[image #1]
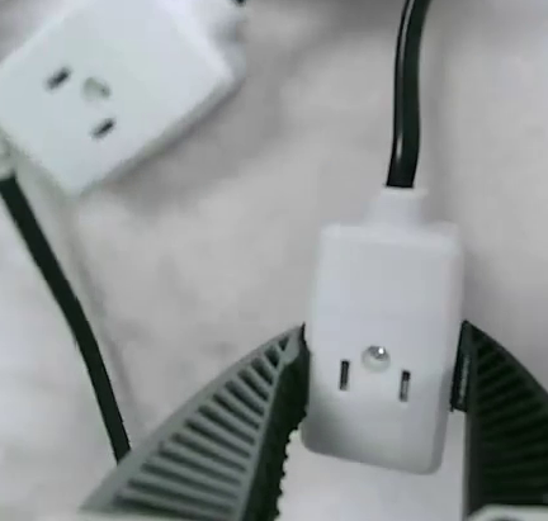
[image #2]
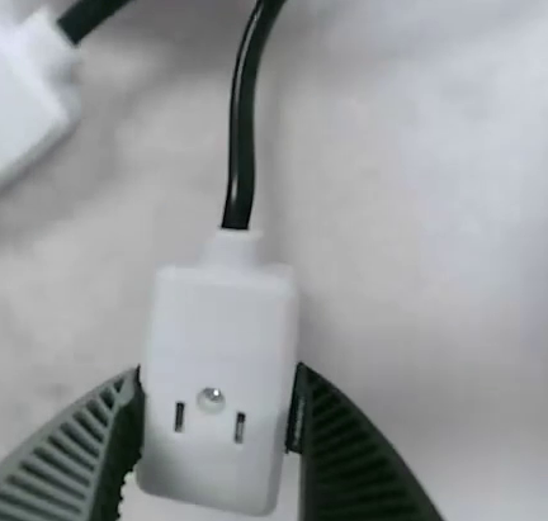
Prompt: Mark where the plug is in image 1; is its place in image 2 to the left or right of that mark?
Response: left

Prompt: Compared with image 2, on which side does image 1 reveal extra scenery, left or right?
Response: left

